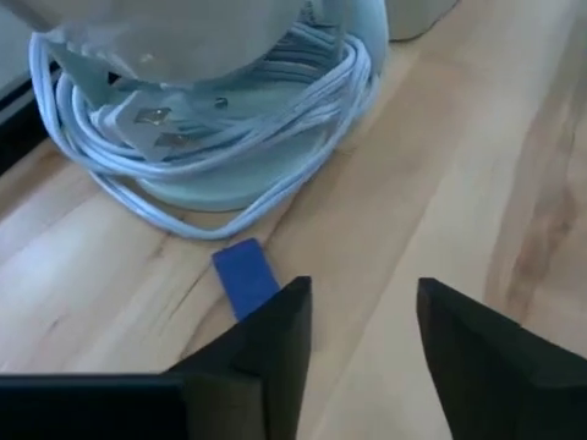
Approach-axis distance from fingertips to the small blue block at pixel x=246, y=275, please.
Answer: Around 4.7 centimeters
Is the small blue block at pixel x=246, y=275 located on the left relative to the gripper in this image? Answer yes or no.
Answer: Yes
